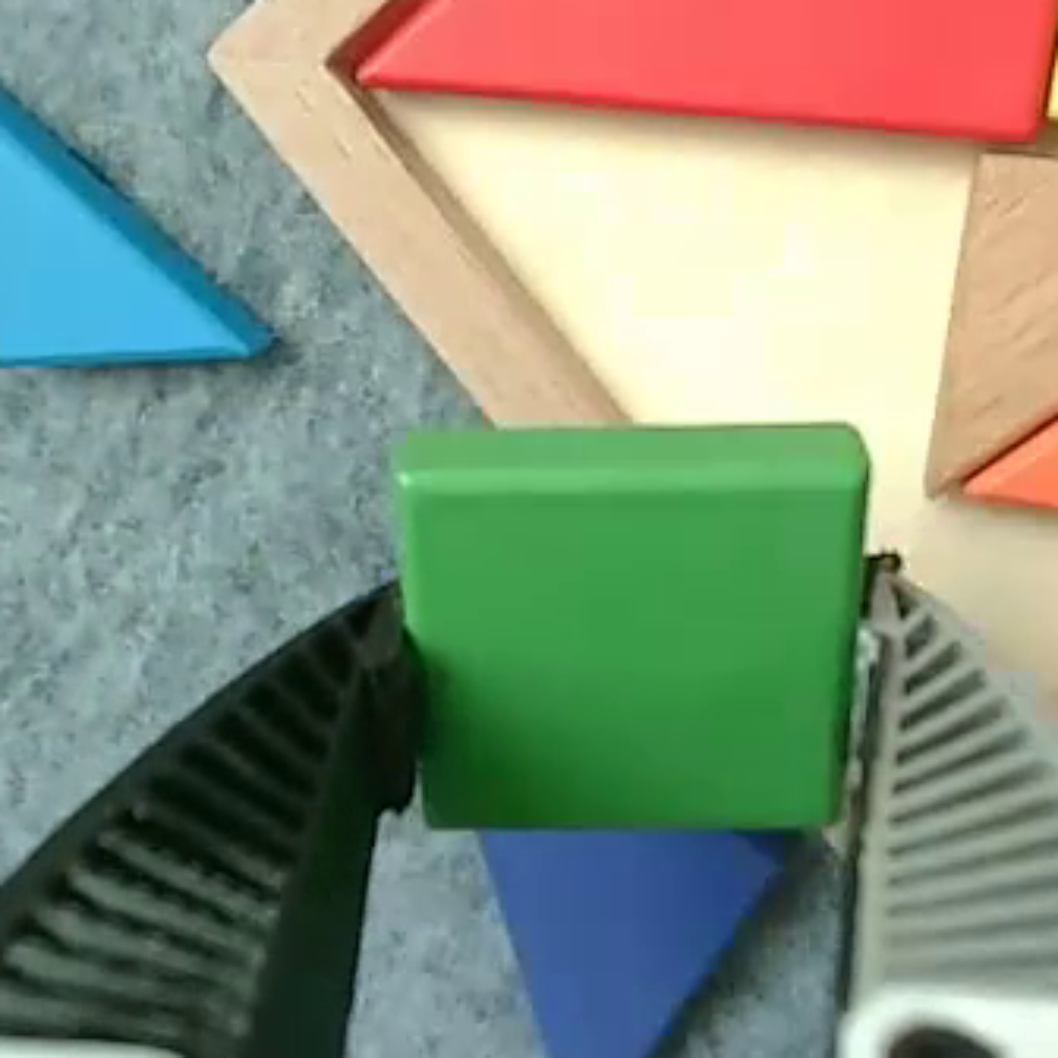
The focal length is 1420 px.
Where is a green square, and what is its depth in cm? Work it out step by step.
Pixel: (634, 599)
Opposite edges: (407, 626), (854, 626)
Size in the image = 854 - 407 = 447 px
Real size ≈ 3.7 cm
Depth = focal length × real size / size in the image = 1420 × 3.7 / 447 = 11.8 cm
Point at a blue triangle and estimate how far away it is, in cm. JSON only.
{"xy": [73, 278], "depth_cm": 16.1}
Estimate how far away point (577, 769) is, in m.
0.122
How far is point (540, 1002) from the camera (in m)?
0.168
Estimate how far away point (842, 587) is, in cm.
11.3
